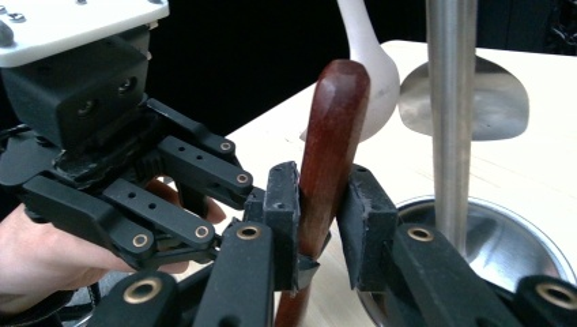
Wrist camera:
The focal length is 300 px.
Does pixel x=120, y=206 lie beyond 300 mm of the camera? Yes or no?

no

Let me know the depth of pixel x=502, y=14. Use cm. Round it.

The camera is 110 cm from pixel x=502, y=14.

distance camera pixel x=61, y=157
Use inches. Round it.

The camera is 5 in from pixel x=61, y=157.

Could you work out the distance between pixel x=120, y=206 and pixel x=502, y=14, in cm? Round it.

142 cm or so.

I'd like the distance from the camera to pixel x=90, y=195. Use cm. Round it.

It's roughly 12 cm from the lens.

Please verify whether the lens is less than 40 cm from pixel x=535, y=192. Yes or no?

yes

